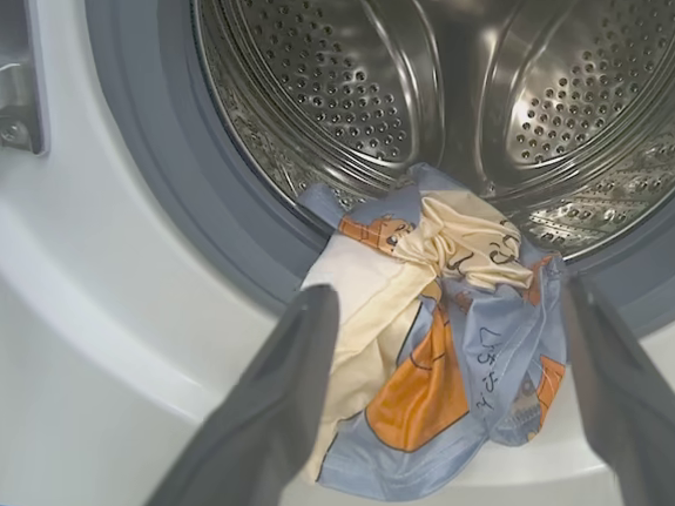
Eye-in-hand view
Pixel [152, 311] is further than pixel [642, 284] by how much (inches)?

1.8 in.

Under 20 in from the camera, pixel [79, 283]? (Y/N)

Y.

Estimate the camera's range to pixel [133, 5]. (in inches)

9.6 in.

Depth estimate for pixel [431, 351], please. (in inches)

11.2 in.

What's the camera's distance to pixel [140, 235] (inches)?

12.4 in.

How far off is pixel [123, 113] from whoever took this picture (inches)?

10.9 in.

